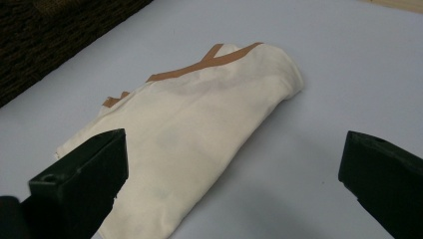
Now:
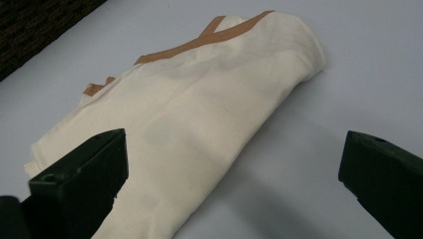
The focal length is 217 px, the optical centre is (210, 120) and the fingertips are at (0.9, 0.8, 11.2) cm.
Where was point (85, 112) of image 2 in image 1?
[104, 120]
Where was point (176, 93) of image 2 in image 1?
[182, 106]
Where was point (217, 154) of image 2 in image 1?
[217, 156]
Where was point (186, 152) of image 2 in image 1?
[191, 154]
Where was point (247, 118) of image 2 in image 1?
[241, 127]
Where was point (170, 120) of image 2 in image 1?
[177, 129]
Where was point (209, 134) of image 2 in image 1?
[210, 140]
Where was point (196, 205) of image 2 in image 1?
[200, 196]
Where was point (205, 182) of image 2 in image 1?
[207, 177]
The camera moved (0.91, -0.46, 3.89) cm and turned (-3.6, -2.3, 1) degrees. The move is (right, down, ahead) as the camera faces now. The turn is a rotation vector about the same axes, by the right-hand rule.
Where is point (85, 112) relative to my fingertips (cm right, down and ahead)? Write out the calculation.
Match in image 1: (104, 120)
Lens distortion: small
With the camera's turn undone = (104, 120) rotated by (3.6, 2.3, -1) degrees = (114, 108)
Shift in x = 114 − 85 = 29 px
Pixels from centre = 114 − 210 = -96 px
Depth = (focal length × move right − pixels from centre × move ahead) ÷ shift = (217 × 0.91 − (-96) × 3.89) ÷ 29 = (197.47 − (-373.44)) ÷ 29 = 570.91 ÷ 29 = 19.7 cm
Right of the camera ≈ -11.5 cm
Down from the camera ≈ -0.8 cm
Offset = (right, down, depth) − fingertips = (-11.5, -0.8, 19.7) − (0.9, 0.8, 11.2) = (-12.4, -1.6, 8.5) cm
Would closing now pinch that exact spot? no
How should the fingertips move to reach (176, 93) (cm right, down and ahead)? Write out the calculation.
Match in image 1: (182, 106)
Lens distortion: small, but the shift is too small to rely on once the turn is undone
Depth ≈ 18.0 cm
Right of the camera = (x − centre x) × depth ÷ focal length = (176 − 210) × 18.0 ÷ 217 = -2.8 cm
Down from the camera = (y − centre y) × depth ÷ focal length = (93 − 120) × 18.0 ÷ 217 = -2.2 cm
Offset = (right, down, depth) − fingertips = (-2.8, -2.2, 18.0) − (0.9, 0.8, 11.2) = (-3.7, -3.0, 6.8) cm
Would closing now pinch that exact spot? no
